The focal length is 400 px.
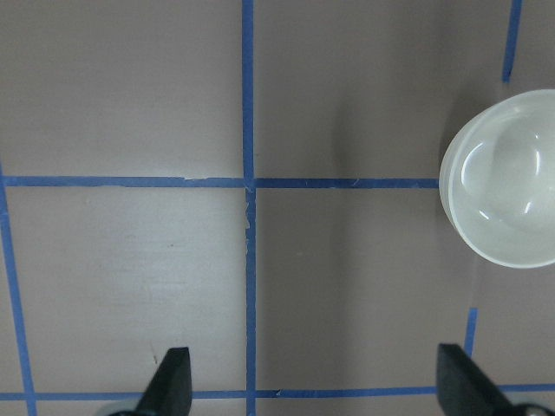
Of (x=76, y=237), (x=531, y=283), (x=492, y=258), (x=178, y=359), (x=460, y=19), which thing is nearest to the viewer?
(x=178, y=359)

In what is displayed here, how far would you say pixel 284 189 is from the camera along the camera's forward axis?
1.294ft

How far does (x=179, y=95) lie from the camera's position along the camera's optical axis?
37.1 cm

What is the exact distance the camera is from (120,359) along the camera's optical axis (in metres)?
0.430

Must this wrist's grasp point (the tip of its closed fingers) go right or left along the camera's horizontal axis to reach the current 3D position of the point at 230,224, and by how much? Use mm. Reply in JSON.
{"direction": "left", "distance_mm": 62}

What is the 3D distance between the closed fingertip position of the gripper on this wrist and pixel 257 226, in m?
0.248

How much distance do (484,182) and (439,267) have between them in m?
0.097

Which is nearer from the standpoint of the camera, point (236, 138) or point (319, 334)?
point (236, 138)

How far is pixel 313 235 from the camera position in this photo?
40.7cm

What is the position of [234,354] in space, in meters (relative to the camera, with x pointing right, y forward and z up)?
(-0.049, 0.434, -0.156)

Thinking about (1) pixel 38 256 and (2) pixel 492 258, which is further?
(1) pixel 38 256

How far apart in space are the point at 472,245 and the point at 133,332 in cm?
34.2

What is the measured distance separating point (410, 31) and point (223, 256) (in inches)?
10.91

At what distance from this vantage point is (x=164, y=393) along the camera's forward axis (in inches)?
4.54

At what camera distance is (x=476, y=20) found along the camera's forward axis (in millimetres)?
367

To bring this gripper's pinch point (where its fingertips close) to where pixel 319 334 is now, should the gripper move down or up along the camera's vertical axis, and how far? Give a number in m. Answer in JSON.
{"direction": "down", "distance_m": 0.078}

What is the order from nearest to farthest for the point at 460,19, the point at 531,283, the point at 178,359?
the point at 178,359, the point at 460,19, the point at 531,283

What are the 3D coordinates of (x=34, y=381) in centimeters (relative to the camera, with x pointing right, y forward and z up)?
(-26.5, 43.1, -18.6)

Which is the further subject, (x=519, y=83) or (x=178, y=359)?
(x=519, y=83)

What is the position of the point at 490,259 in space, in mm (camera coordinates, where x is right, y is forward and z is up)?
(180, 343, -43)

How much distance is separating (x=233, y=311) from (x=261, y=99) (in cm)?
21.8

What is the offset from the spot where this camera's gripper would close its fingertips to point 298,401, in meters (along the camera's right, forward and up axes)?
(0.009, 0.290, -0.158)

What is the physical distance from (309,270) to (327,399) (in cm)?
15.6

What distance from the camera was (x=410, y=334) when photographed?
0.437m

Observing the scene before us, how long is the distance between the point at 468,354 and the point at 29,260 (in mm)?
475

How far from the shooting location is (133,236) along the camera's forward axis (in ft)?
1.311

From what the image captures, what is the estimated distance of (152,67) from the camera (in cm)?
36.4
